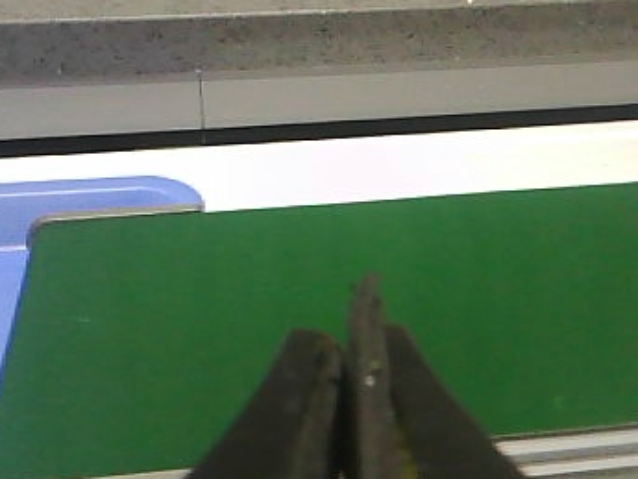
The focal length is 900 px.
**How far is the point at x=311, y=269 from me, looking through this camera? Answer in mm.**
404

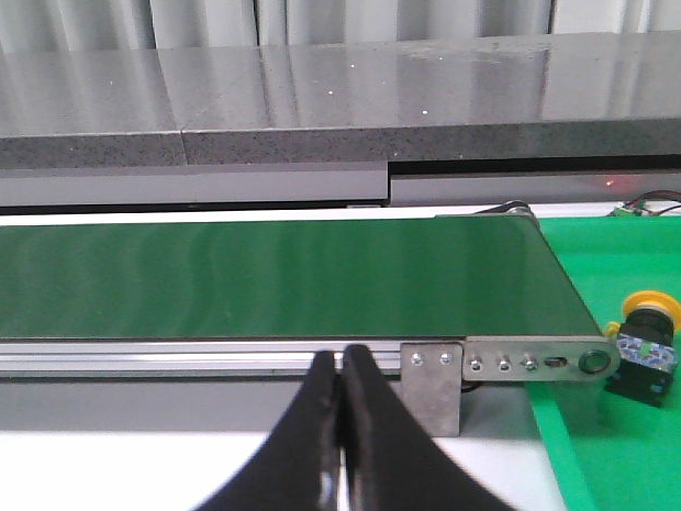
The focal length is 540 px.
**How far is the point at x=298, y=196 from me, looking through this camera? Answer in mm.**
616

